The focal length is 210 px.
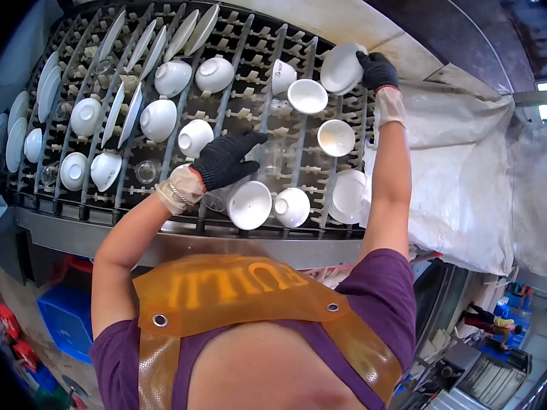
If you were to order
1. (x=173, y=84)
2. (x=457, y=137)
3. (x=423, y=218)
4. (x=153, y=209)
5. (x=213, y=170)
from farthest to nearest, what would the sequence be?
(x=457, y=137) > (x=423, y=218) > (x=173, y=84) > (x=213, y=170) > (x=153, y=209)

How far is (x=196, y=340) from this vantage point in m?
0.155

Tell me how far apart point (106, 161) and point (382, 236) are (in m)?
0.549

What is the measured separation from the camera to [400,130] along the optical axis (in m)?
0.309

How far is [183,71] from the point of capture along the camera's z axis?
375 mm

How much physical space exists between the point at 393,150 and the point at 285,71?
0.301 metres

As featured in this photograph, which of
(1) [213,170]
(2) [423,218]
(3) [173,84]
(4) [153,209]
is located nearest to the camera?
(4) [153,209]

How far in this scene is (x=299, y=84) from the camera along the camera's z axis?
432 mm

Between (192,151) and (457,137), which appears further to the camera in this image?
(457,137)

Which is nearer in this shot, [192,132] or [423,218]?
[192,132]

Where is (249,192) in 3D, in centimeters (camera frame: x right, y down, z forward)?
(-5.6, -3.0, 48.2)

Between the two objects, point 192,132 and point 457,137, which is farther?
point 457,137

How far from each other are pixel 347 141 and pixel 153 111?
1.504ft

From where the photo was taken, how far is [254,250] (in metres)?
0.468

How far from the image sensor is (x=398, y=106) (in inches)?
11.82

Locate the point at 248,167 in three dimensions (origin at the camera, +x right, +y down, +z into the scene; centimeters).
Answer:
(-4.5, -6.5, 36.6)

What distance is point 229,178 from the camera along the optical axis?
332 millimetres

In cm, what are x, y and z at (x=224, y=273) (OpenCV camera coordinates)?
(-6.5, 8.9, 25.7)

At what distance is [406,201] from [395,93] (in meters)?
0.201

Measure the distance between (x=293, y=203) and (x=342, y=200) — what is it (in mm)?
169

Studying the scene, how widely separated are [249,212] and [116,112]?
36.1cm

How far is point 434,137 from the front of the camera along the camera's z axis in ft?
1.721

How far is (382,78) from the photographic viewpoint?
0.303 meters
